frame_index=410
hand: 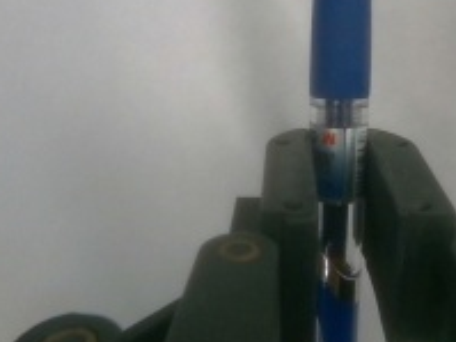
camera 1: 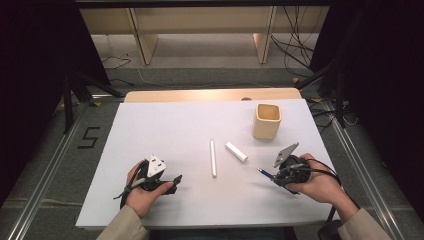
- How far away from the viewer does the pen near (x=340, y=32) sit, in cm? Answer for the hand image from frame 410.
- 8.3 centimeters.
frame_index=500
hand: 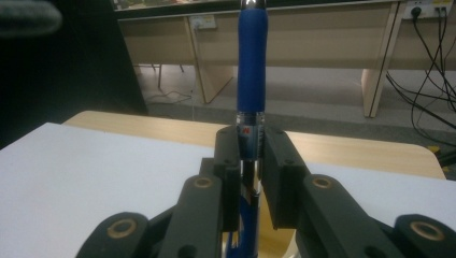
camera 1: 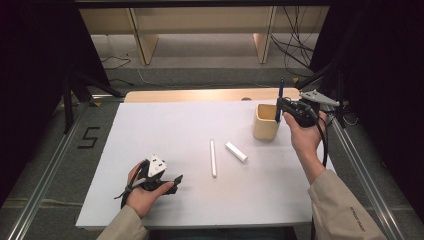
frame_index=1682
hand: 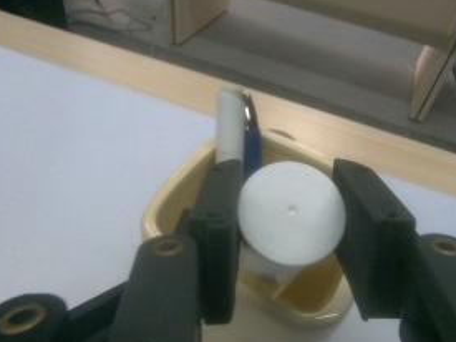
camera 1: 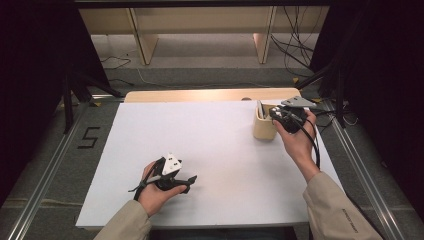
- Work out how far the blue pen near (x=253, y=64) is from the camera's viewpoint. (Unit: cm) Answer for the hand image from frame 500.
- 8.8 centimeters.
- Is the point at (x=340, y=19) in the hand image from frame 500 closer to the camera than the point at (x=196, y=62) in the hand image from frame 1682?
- Yes.
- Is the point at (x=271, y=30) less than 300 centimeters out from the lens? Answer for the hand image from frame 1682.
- Yes.
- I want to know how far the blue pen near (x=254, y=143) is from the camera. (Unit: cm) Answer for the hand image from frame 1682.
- 15.9 centimeters.
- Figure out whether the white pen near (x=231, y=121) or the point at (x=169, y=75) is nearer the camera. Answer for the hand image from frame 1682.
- The white pen near (x=231, y=121).
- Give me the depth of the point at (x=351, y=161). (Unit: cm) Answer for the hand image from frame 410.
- 8.9 centimeters.
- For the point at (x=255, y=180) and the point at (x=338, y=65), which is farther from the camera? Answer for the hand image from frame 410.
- The point at (x=255, y=180).
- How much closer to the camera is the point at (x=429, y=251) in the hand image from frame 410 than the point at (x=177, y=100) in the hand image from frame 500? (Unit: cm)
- 195.5 centimeters.
